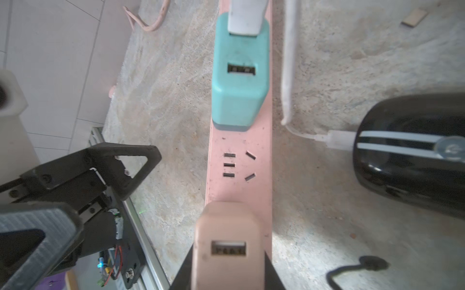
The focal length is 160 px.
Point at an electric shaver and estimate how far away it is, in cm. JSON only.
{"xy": [407, 170], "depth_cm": 8.1}
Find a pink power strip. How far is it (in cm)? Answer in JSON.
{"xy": [241, 185], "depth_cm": 10.5}
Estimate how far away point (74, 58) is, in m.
0.388
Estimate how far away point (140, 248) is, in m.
0.273
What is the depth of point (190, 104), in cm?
22.9
